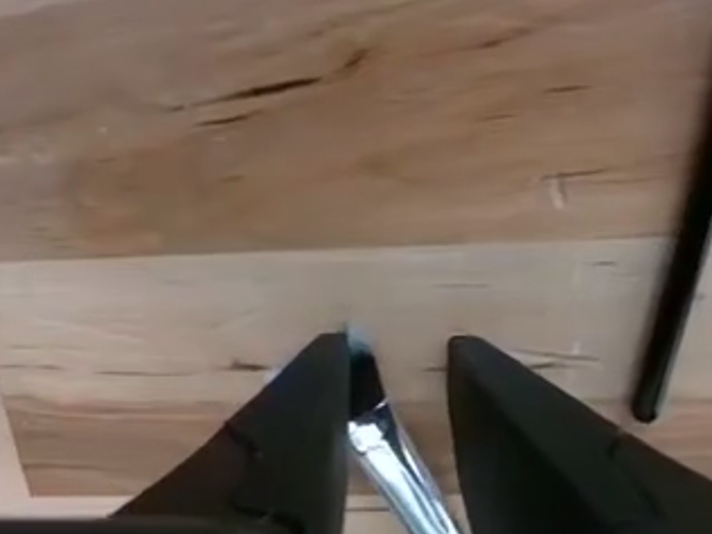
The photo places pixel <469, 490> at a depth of 9 centimetres.
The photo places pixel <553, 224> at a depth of 10 centimetres.
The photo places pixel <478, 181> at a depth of 9 centimetres.
